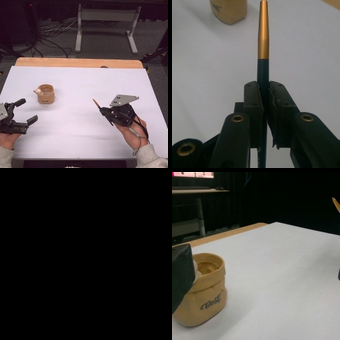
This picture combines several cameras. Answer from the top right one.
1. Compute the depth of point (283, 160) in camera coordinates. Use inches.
about 7.7 inches
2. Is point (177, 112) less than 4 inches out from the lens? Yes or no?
no
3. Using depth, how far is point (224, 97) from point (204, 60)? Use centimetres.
about 8.4 centimetres
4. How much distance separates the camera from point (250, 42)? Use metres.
about 0.304 metres
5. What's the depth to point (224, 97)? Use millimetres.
about 237 millimetres
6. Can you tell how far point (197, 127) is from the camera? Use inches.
about 8.2 inches
